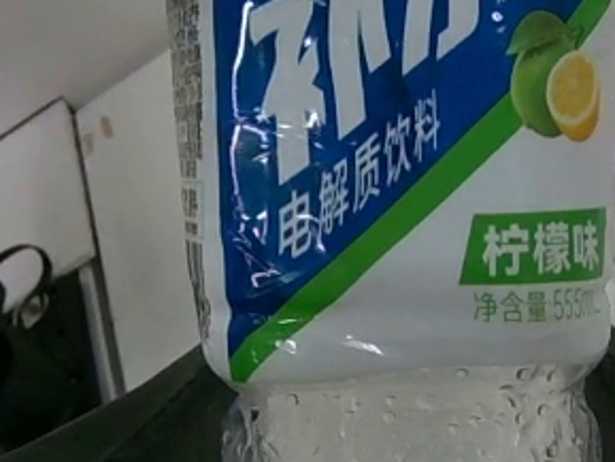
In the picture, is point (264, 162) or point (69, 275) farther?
point (69, 275)

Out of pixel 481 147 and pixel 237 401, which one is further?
pixel 237 401

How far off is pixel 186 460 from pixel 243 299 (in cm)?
2.0

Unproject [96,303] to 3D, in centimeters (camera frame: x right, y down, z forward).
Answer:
(-14.2, 5.0, 60.9)

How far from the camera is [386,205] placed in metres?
0.098

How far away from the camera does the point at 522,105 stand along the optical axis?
9.6 cm

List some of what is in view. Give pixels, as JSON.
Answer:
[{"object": "clear plastic bottle", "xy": [399, 92]}]

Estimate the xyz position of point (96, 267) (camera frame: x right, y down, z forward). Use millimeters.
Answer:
(-148, 26, 635)

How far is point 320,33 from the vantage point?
96 mm

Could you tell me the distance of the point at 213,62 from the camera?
0.330ft

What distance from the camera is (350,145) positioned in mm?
98

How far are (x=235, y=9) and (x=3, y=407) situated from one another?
18.38 inches

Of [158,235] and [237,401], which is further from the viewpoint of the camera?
[158,235]

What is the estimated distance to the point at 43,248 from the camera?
66.9cm

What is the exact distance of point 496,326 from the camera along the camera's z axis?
0.332 ft

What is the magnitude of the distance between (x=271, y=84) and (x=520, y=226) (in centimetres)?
3.4

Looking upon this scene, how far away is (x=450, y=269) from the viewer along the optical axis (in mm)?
99
